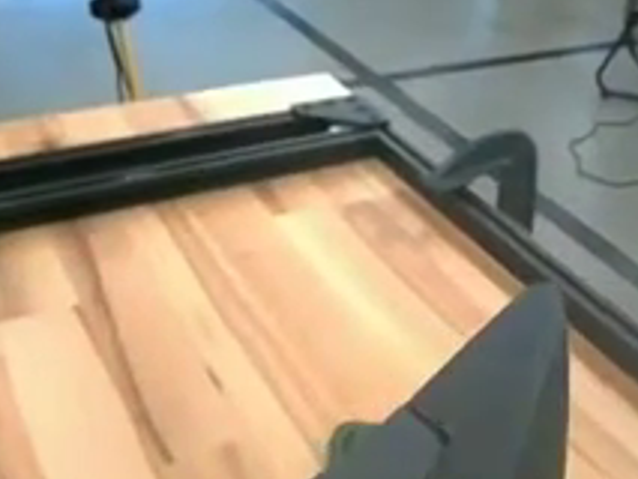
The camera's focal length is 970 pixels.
The distance from the camera to the spot at (x=333, y=381) is 0.556 m.
The camera is separated from the spot at (x=498, y=336) by 0.086 m.
The spot at (x=531, y=25) lies at roughly 3.695 m from the camera.
The spot at (x=507, y=16) is more remote from the camera than the spot at (x=133, y=417) by 3.262 m.
